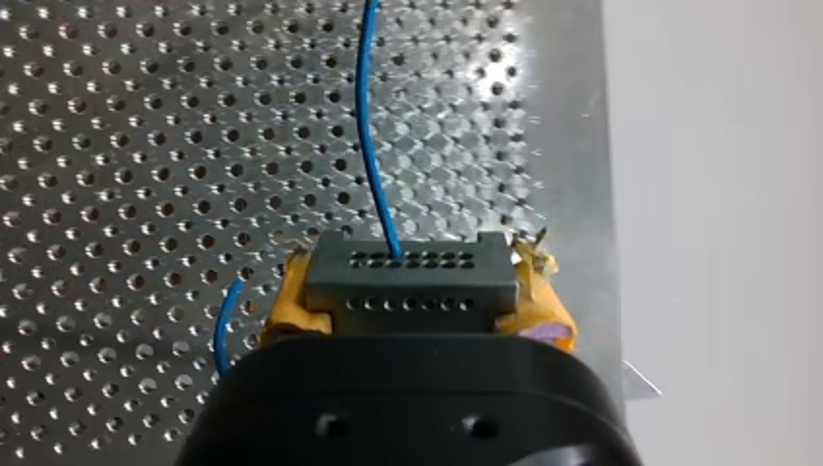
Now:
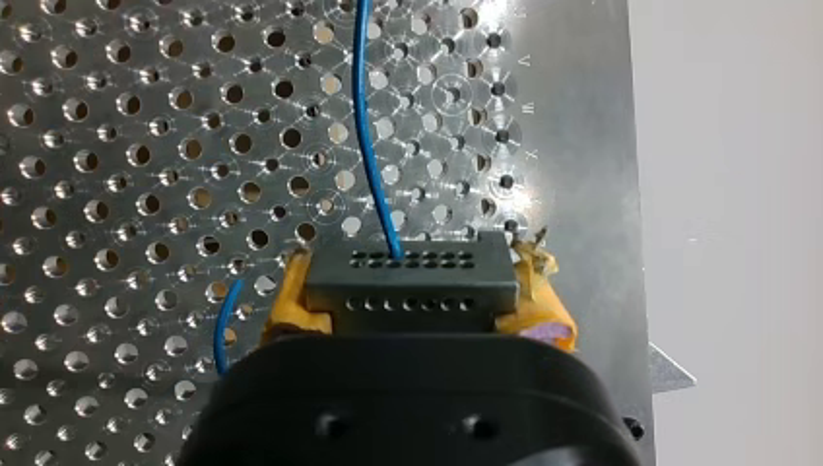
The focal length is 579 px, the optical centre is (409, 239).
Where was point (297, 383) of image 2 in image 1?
on the gripper
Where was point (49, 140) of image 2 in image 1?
[215, 189]
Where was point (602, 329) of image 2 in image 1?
[589, 345]
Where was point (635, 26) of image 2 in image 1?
[617, 129]
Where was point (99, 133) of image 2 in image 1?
[249, 186]
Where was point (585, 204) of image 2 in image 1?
[578, 253]
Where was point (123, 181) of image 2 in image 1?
[261, 220]
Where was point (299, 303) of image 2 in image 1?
on the gripper
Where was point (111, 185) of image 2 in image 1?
[253, 222]
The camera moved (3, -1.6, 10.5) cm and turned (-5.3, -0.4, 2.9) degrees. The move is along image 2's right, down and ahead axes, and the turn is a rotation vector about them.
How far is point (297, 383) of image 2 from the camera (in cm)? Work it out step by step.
Same point in image 1: it moves with the camera, so can't triangulate
Depth ≈ 8.0 cm
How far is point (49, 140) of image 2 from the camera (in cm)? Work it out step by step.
Same point in image 1: (215, 189)
Lens distortion: small
With the camera's turn undone = (215, 189) rotated by (5.3, 0.4, -2.9) degrees = (214, 145)
Disparity in x = 214 - 49 = 165 px
Pixels from centre = 214 - 409 = -195 px
Depth = (focal length · move right - pixels from centre · move ahead) / disparity = (579 · 3 - (-195) · 10.5) / 165 = (1737 - (-2047.5)) / 165 = 3784.5 / 165 = 22.9 cm
